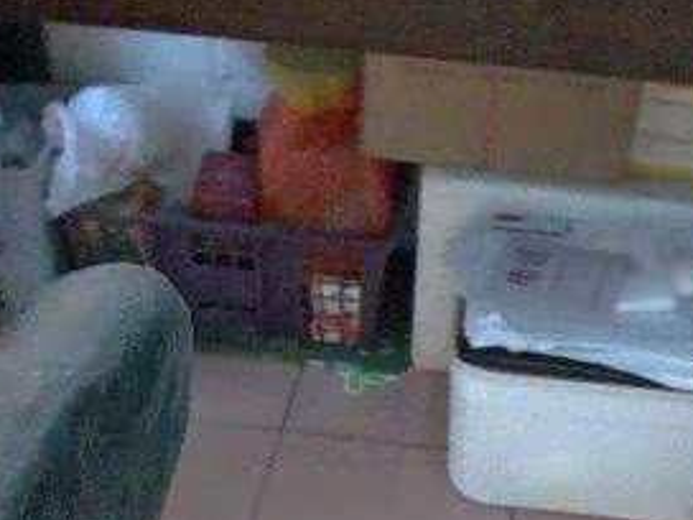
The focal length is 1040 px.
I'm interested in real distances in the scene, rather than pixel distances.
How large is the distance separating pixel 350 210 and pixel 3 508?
3.845ft

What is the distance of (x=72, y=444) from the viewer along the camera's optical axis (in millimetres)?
75

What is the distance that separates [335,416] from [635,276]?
16.14 inches

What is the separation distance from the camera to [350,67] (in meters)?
1.158

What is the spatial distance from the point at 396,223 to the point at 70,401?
1182mm

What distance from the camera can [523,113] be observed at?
1.113 meters

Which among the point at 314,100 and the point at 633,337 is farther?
the point at 314,100

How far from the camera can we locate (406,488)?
45.25 inches

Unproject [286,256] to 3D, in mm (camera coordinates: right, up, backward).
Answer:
(-68, 5, -1259)

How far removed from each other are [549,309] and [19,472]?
0.955 metres

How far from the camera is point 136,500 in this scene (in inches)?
3.49

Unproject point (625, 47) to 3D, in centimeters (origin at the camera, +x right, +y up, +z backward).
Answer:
(16.4, 12.5, -59.4)

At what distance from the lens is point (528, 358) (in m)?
0.983

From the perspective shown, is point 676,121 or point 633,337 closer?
point 633,337

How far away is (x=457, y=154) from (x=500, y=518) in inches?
15.85

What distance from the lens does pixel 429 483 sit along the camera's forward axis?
3.790 ft

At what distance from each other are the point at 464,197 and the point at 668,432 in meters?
0.335

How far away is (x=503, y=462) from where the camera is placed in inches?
42.72

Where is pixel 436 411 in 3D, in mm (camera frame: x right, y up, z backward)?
(112, -182, -1245)

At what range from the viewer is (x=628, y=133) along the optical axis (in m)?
1.120
